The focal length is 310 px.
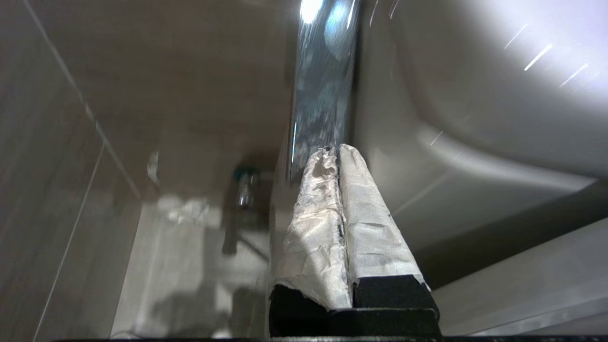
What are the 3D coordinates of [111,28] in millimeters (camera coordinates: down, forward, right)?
(-161, 336, -214)

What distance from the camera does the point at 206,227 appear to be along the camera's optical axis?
2.419 ft

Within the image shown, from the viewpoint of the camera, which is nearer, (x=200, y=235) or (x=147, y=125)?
(x=147, y=125)

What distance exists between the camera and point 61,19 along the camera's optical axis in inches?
12.96

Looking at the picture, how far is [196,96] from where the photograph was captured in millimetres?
426

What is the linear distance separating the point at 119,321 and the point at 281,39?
2.023 ft

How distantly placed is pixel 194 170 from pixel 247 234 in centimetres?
23.1

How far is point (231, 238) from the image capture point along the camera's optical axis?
74.0cm

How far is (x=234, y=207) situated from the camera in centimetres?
76.5

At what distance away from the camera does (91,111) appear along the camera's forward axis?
17.68 inches

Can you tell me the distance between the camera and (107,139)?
1.667 ft

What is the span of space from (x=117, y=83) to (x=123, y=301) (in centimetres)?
45.4

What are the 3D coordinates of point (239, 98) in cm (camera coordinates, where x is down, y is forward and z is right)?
(-10.7, 43.2, -9.2)

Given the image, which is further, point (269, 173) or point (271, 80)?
point (269, 173)

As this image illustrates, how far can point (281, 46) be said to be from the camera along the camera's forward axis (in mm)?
362

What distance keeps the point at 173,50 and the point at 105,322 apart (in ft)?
1.703

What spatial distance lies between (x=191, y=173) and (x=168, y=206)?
0.163m

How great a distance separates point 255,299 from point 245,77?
0.498 meters

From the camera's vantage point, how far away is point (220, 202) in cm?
73.4

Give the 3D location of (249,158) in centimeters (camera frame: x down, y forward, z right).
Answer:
(-3.0, 56.6, -10.3)

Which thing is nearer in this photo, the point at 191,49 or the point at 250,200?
the point at 191,49

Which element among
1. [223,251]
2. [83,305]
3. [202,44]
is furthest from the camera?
[223,251]

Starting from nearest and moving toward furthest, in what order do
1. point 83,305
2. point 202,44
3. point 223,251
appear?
point 202,44
point 83,305
point 223,251
